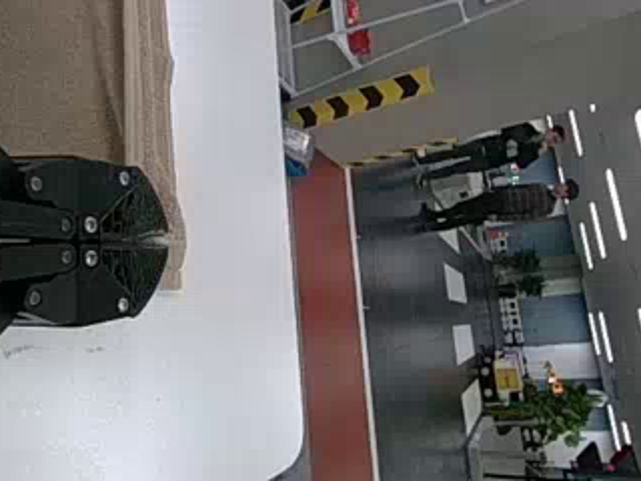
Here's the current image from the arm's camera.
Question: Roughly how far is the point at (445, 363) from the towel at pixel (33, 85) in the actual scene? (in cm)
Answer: 563.1 cm

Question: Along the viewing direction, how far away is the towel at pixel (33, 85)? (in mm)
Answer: 263 mm

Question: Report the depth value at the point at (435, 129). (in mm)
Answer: 2601 mm

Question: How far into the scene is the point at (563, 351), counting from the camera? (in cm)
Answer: 1301.2 cm

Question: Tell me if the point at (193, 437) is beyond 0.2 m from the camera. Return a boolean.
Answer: True

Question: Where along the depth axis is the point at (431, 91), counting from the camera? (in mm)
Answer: 2161 mm

